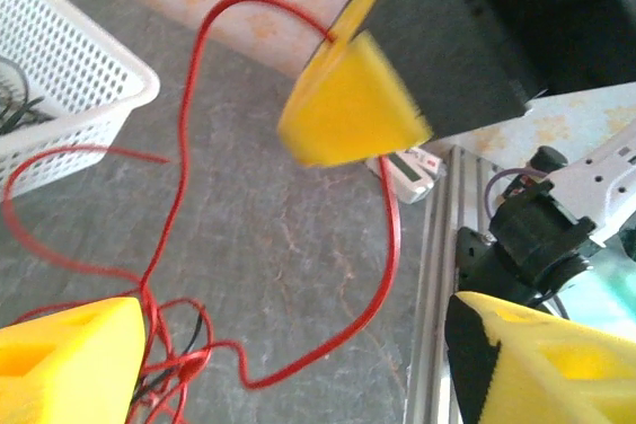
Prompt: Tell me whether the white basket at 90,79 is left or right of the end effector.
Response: Left.

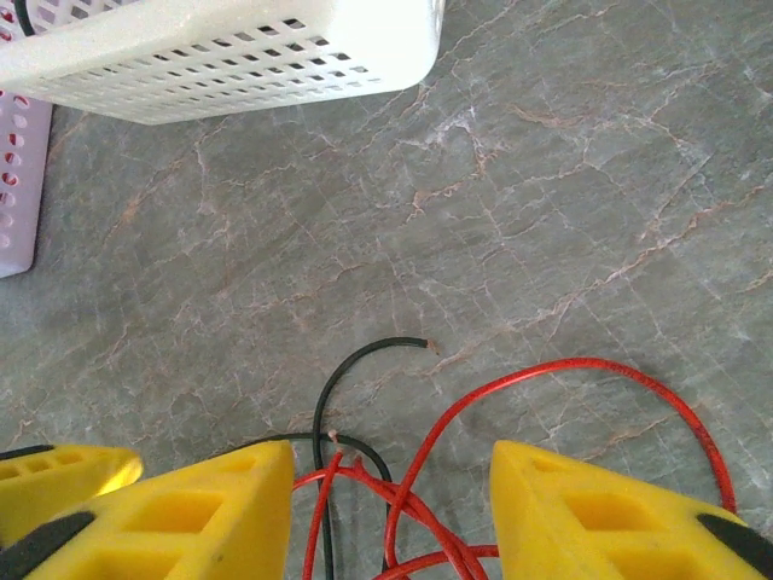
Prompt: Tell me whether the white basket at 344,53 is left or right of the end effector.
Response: Left.

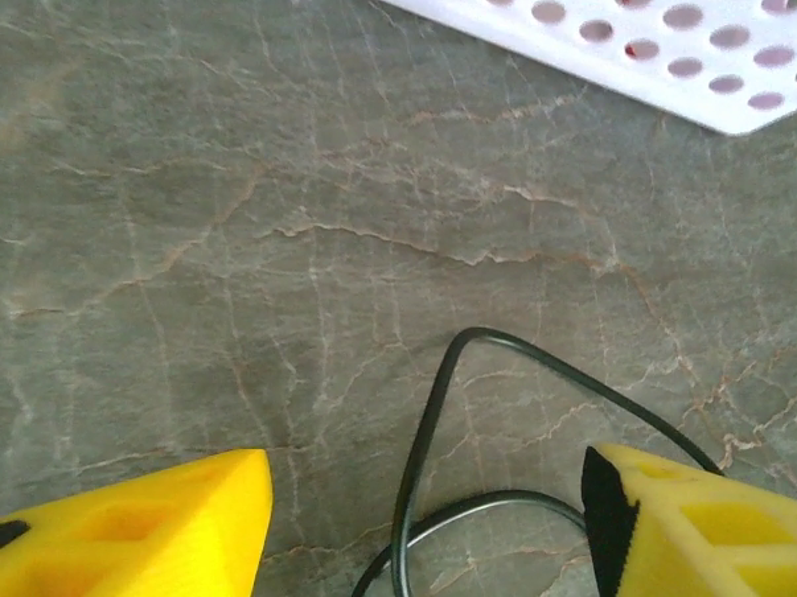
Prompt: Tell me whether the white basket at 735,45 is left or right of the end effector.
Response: Right.

